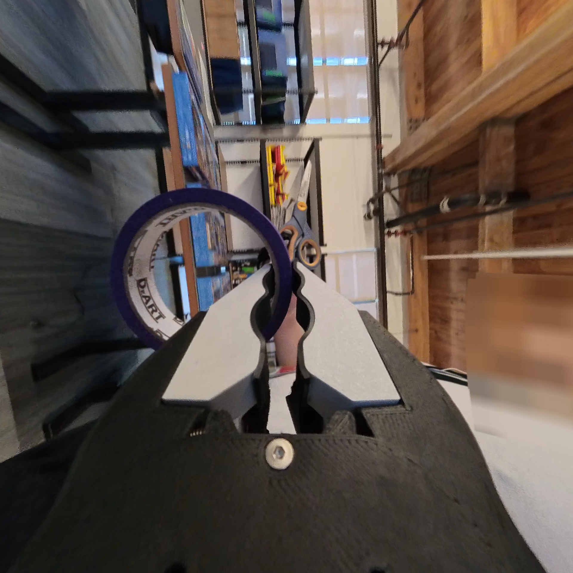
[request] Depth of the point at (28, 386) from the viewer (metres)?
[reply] 0.971 m
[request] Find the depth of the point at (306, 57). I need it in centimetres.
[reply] 280.9 cm
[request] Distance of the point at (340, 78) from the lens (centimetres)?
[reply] 332.0 cm
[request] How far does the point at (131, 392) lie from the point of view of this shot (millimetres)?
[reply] 66 mm
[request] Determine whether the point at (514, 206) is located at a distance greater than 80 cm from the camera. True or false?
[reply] true
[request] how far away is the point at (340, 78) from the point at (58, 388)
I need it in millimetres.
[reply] 4394 mm
